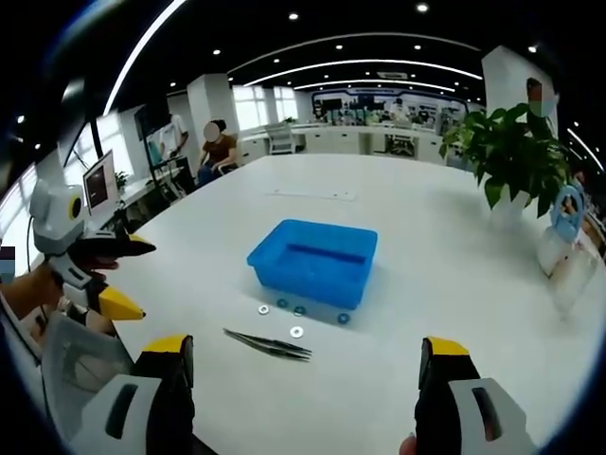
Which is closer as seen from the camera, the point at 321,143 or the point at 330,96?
the point at 321,143

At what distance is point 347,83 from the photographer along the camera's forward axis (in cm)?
420.9

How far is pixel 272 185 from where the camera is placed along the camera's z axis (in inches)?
26.85

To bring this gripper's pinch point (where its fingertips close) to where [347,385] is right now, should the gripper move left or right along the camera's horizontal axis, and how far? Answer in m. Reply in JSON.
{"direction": "right", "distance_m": 0.041}

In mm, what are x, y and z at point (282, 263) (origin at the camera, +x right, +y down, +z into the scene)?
(-39, 39, 336)

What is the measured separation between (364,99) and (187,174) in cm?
423.7

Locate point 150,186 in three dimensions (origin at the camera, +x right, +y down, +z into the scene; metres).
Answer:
(-1.632, -0.561, 1.576)

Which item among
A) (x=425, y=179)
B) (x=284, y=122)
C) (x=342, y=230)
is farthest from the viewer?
(x=284, y=122)

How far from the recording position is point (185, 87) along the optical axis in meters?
2.712

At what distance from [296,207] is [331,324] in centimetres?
34.1

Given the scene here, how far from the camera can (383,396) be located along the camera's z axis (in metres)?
0.149

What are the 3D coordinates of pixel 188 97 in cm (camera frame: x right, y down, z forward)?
(-242.3, -296.1, 282.7)

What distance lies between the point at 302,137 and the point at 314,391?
2930 millimetres

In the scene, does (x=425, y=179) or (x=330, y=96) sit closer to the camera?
(x=425, y=179)

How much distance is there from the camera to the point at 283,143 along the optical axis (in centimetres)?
259.5

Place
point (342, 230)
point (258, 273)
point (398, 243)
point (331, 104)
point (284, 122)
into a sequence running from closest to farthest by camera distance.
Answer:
point (258, 273)
point (342, 230)
point (398, 243)
point (284, 122)
point (331, 104)

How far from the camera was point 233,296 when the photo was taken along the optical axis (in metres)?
0.291

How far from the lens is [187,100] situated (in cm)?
297.8

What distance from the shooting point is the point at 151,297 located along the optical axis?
11.66 inches

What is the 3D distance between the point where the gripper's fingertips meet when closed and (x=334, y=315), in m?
0.132

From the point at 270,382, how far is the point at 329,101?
4854 millimetres

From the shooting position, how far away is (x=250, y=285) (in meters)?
0.307

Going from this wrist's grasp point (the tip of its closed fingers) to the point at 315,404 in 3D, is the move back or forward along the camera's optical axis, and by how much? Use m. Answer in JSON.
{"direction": "forward", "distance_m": 0.029}

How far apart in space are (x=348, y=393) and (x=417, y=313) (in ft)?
0.454

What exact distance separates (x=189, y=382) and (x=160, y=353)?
1.9 cm

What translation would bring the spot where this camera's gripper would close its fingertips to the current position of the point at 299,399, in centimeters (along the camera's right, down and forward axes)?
(-1.0, 10.6, 3.5)

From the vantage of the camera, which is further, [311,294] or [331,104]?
[331,104]
